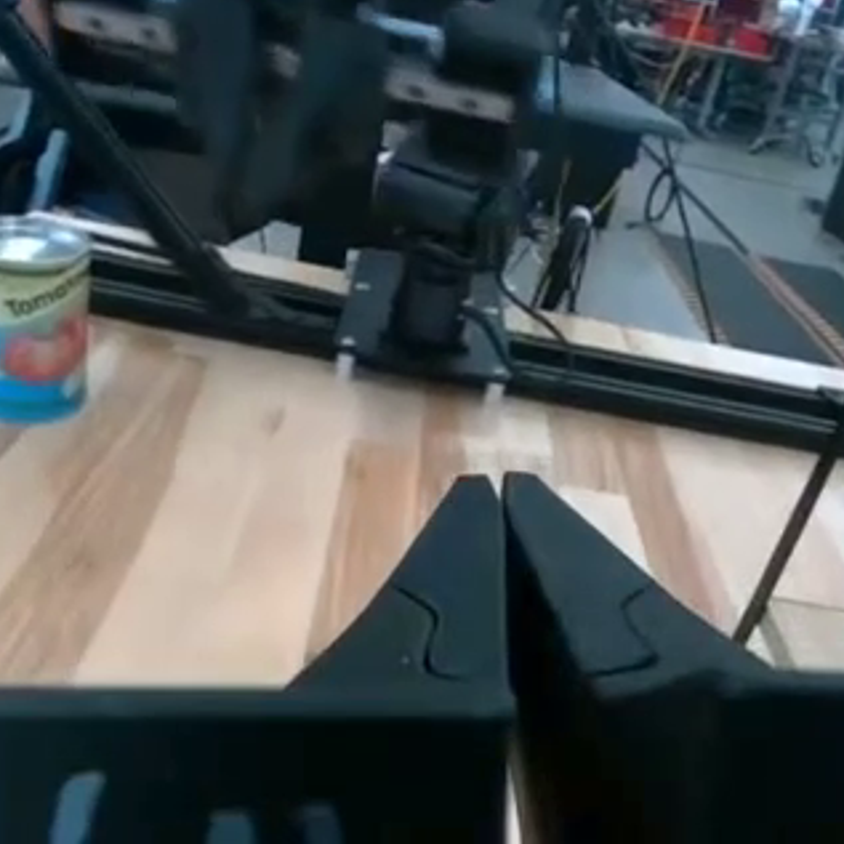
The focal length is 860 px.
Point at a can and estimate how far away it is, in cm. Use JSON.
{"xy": [25, 254], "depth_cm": 45.7}
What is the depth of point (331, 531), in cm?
45.4
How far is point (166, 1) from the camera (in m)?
0.314
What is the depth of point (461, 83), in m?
0.339
